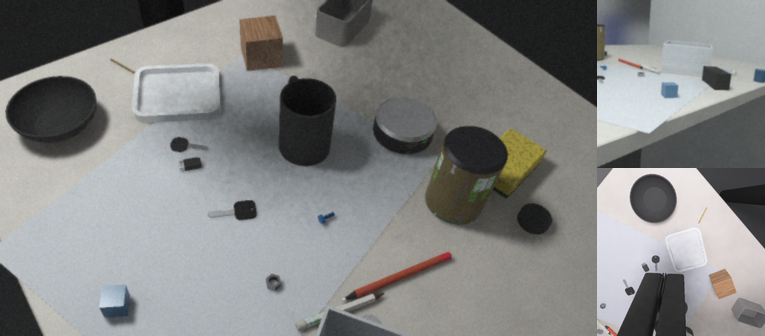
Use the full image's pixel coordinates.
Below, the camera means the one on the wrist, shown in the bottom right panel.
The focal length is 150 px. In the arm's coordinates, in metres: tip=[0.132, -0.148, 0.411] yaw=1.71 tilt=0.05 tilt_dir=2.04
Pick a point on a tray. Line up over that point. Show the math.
Tray: at (686, 249)
Spot straight below the gripper: (670, 219)
Gap right in the image ≈ 0.049 m
Gap up in the image ≈ -0.086 m
Image right, in the arm's axes = (cos(yaw), sin(yaw)) = (cos(1.71), sin(1.71)) = (-0.139, 0.990)
Image up, in the arm's axes = (-sin(yaw), cos(yaw)) = (-0.990, -0.139)
Move = gap right · image right + gap up · image up = 0.049 · (-0.139, 0.990) + (-0.086) · (-0.990, -0.139) = (0.078, 0.060) m
New position = tip + move = (0.132, -0.148) + (0.078, 0.060) = (0.210, -0.088) m
Length of the move = √(0.078² + 0.060²) = 0.098 m
Already lined up (within 0.02 m)? 0.098 ≥ 0.02, so no
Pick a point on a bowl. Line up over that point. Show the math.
Bowl: at (653, 198)
Spot straight below the gripper: (670, 219)
Gap right in the image ≈ -0.049 m
Gap up in the image ≈ 0.056 m
Image right, in the arm's axes = (cos(yaw), sin(yaw)) = (cos(1.71), sin(1.71)) = (-0.139, 0.990)
Image up, in the arm's axes = (-sin(yaw), cos(yaw)) = (-0.990, -0.139)
Move = gap right · image right + gap up · image up = -0.049 · (-0.139, 0.990) + 0.056 · (-0.990, -0.139) = (-0.049, -0.056) m
New position = tip + move = (0.132, -0.148) + (-0.049, -0.056) = (0.083, -0.204) m
Length of the move = √((-0.049)² + (-0.056)²) = 0.074 m
Already lined up (within 0.02 m)? 0.074 ≥ 0.02, so no
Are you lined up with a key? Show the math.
Key: at (655, 261)
Spot straight below the gripper: (670, 219)
Gap right in the image ≈ -0.044 m
Gap up in the image ≈ -0.127 m
Image right, in the arm's axes = (cos(yaw), sin(yaw)) = (cos(1.71), sin(1.71)) = (-0.139, 0.990)
Image up, in the arm's axes = (-sin(yaw), cos(yaw)) = (-0.990, -0.139)
Move = gap right · image right + gap up · image up = -0.044 · (-0.139, 0.990) + (-0.127) · (-0.990, -0.139) = (0.132, -0.026) m
New position = tip + move = (0.132, -0.148) + (0.132, -0.026) = (0.264, -0.174) m
Length of the move = √(0.132² + (-0.026)²) = 0.135 m
Lined up (within 0.02 m)? 0.135 ≥ 0.02, so no
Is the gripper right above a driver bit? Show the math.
Driver bit: at (702, 215)
Spot straight below the gripper: (670, 219)
Gap right in the image ≈ 0.089 m
Gap up in the image ≈ 0.016 m
Image right, in the arm's axes = (cos(yaw), sin(yaw)) = (cos(1.71), sin(1.71)) = (-0.139, 0.990)
Image up, in the arm's axes = (-sin(yaw), cos(yaw)) = (-0.990, -0.139)
Move = gap right · image right + gap up · image up = 0.089 · (-0.139, 0.990) + 0.016 · (-0.990, -0.139) = (-0.028, 0.086) m
New position = tip + move = (0.132, -0.148) + (-0.028, 0.086) = (0.104, -0.062) m
Length of the move = √((-0.028)² + 0.086²) = 0.090 m
Lined up (within 0.02 m)? 0.090 ≥ 0.02, so no
